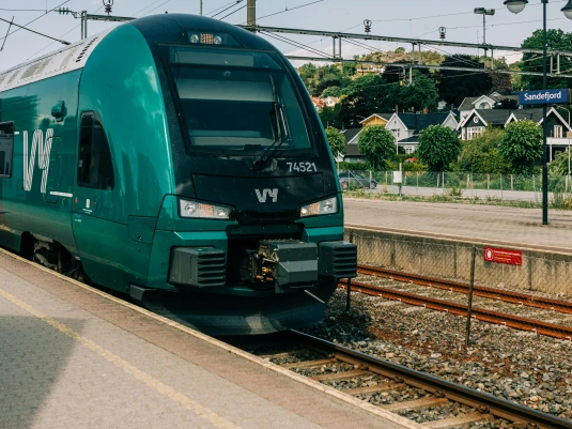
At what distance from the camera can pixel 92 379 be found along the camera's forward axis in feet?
21.2

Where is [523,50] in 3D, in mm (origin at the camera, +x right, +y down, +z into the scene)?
(9272, -6410, 30633)

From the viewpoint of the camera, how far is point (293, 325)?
861 cm

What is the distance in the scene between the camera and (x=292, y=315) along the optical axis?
8.59m

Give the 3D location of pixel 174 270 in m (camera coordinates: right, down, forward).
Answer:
(-1.13, 0.57, 7.84)

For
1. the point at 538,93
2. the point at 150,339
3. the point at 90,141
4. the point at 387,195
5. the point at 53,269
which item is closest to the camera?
the point at 150,339

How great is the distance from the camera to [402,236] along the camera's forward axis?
16789 millimetres

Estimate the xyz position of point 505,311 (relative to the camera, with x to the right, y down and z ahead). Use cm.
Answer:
(339, 151, 1225)

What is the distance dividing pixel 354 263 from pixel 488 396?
2.17 m

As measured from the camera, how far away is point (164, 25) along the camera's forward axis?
351 inches

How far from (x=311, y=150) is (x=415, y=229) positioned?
14296 mm

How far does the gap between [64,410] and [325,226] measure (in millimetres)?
3887

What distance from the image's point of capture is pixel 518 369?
29.6 ft

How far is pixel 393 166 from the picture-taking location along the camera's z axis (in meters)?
67.8

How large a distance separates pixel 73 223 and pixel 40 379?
3.60 meters

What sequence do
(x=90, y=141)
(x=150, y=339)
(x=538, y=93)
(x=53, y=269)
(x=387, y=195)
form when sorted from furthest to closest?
(x=387, y=195), (x=538, y=93), (x=53, y=269), (x=90, y=141), (x=150, y=339)

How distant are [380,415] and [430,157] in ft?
187

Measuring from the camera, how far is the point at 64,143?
10.0 meters

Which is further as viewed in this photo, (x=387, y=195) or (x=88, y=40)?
(x=387, y=195)

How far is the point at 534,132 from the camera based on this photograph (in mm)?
56353

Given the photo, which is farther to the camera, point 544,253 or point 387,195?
point 387,195

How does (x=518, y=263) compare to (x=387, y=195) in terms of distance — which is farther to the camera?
(x=387, y=195)

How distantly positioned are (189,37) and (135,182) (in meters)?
1.89
